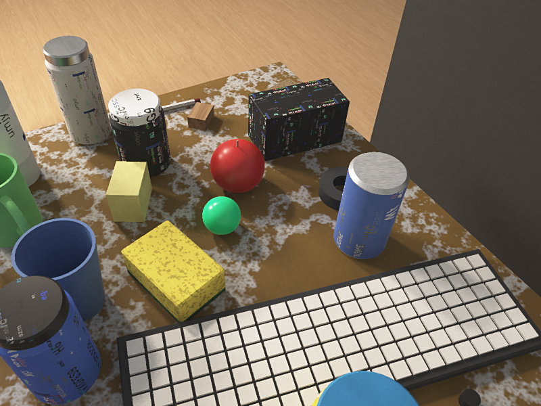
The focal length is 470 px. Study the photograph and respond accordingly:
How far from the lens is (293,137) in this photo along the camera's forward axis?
675 millimetres

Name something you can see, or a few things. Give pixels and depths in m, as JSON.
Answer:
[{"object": "keyboard", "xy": [333, 338], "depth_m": 0.484}, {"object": "pencil", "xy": [180, 105], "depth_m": 0.761}, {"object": "sponge", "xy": [174, 271], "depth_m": 0.501}, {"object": "block", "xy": [129, 191], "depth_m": 0.566}]

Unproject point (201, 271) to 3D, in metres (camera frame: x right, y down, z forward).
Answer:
(-0.075, 0.073, 0.503)

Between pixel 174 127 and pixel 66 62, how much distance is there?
0.611ft

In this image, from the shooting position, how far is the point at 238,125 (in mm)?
742

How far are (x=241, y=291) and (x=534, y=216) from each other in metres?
0.636

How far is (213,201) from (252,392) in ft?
0.739

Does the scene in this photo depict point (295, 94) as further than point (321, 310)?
Yes

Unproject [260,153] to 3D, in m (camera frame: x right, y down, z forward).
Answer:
(-0.014, -0.064, 0.615)

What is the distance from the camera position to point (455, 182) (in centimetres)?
102.3

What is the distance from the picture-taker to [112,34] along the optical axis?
2659mm

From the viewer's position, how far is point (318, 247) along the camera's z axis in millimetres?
583

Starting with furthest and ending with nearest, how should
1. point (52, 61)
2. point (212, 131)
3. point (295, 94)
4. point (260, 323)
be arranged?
point (212, 131) → point (295, 94) → point (52, 61) → point (260, 323)

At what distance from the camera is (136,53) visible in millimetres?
2533

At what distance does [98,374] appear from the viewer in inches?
17.99

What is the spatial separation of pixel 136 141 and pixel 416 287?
384 mm

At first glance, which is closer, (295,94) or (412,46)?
(295,94)

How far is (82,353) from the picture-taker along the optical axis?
1.357 feet
